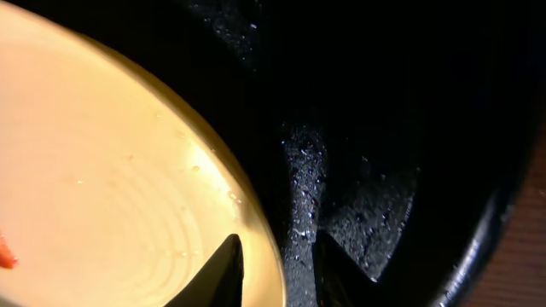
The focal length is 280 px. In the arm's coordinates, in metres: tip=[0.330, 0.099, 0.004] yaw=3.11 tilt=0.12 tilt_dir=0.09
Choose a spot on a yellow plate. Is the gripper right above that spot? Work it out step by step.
Yellow plate: at (101, 196)
Spot straight below the gripper: (271, 242)
Offset right in the image ≈ -0.066 m
Offset up in the image ≈ 0.011 m
Image right, in the arm's axes = (cos(yaw), sin(yaw)) = (cos(3.11), sin(3.11)) = (-1.000, 0.032)
Image up, in the arm's axes = (-sin(yaw), cos(yaw)) = (-0.032, -1.000)
Move = offset right × image right + offset up × image up = -0.066 × (-1.000, 0.032) + 0.011 × (-0.032, -1.000) = (0.066, -0.013) m
Goal = tip + move = (0.330, 0.099) + (0.066, -0.013) = (0.396, 0.086) m
Length of the move = √(0.066² + (-0.013)²) = 0.067 m
Lined up (within 0.02 m)? 0.067 ≥ 0.02, so no
